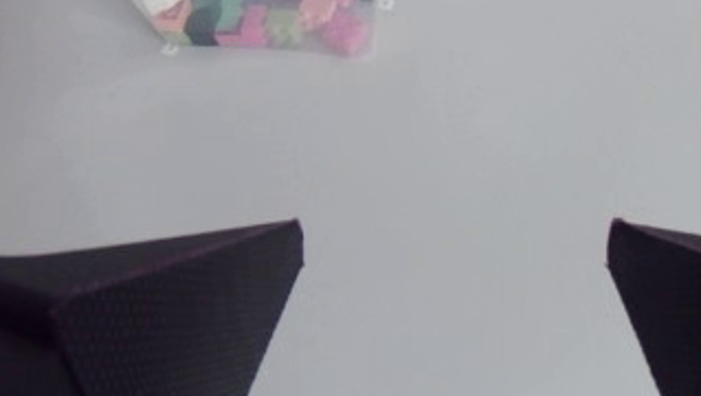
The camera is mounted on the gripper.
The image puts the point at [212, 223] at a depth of 429 mm.
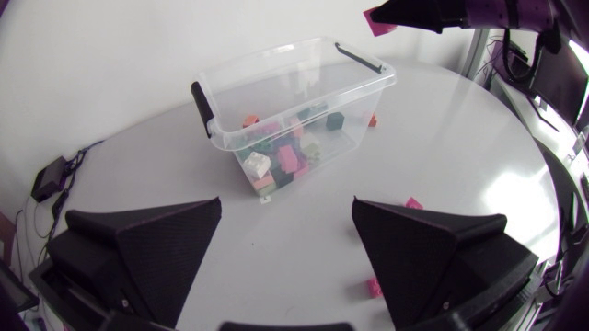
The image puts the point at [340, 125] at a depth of 306 mm.
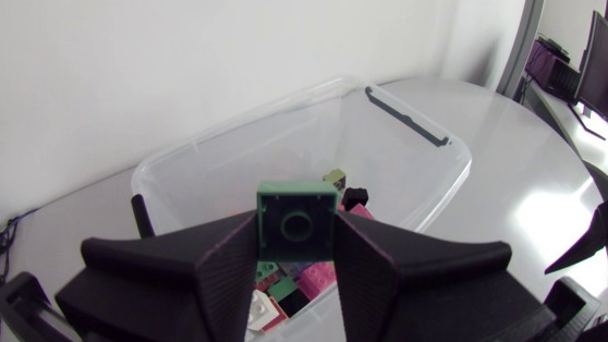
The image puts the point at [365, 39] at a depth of 510 mm.
